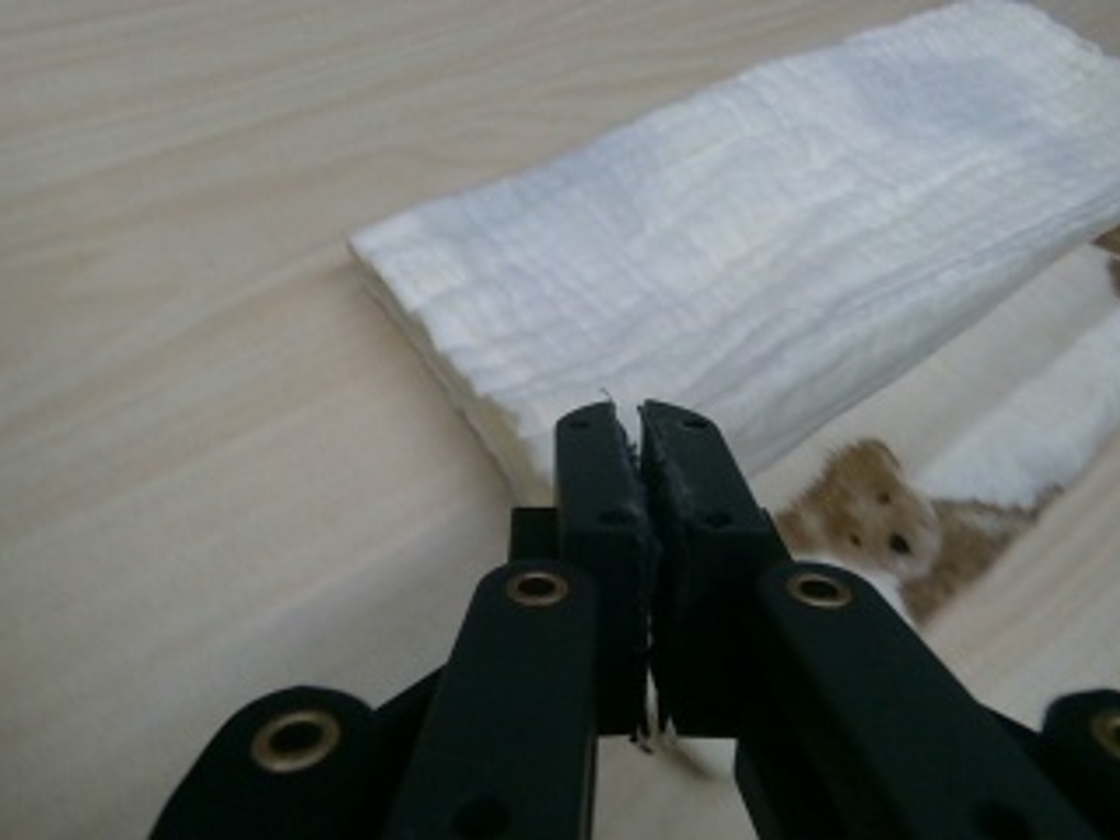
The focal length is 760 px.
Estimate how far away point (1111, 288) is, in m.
0.222
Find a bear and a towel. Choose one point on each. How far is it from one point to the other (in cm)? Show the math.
Bear: at (859, 519), depth ≈ 17.0 cm
Towel: at (726, 267), depth ≈ 20.4 cm
Difference across the image ≈ 6.7 cm
Depth difference = 20.4 − 17.0 = 3.4 cm
Total distance = √(difference across the image² + depth difference²) = √(6.7² + 3.4²) = 7.5 cm
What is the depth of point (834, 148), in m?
0.238
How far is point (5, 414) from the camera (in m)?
0.167
